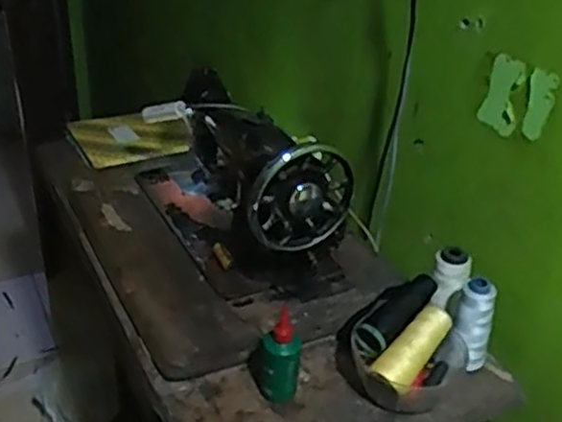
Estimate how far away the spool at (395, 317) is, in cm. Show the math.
Edge pixels: (429, 275), (358, 351)
Real size ≈ 11.8 cm
Apparent size = √((429 - 358)² + (351 - 275)²) = 104 px
Focal length ≈ 710 px
Depth = focal length × real size / apparent size = 710 × 11.8 / 104 = 80.6 cm
